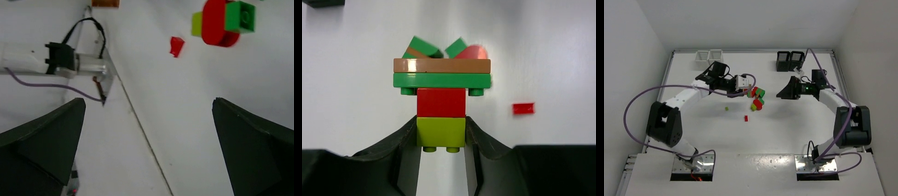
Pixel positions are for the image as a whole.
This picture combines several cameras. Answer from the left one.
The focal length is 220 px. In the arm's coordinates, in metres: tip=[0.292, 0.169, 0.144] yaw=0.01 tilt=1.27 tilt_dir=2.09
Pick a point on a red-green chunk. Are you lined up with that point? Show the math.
Red-green chunk: at (228, 19)
Where the gripper would land, going straight down: (270, 100)
Gap right in the image ≈ -0.025 m
Gap up in the image ≈ 0.094 m
Image right, in the arm's axes = (cos(yaw), sin(yaw)) = (cos(0.01), sin(0.01)) = (1.000, 0.010)
Image up, in the arm's axes = (-sin(yaw), cos(yaw)) = (-0.010, 1.000)
Move = gap right * image right + gap up * image up = -0.025 * (1.000, 0.010) + 0.094 * (-0.010, 1.000) = (-0.026, 0.094) m
Target = tip + move = (0.292, 0.169) + (-0.026, 0.094) = (0.266, 0.263) m
Length of the move = sqrt((-0.026)^2 + 0.094^2) = 0.098 m
Lined up (within 0.02 m)? 0.098 >= 0.02, so no
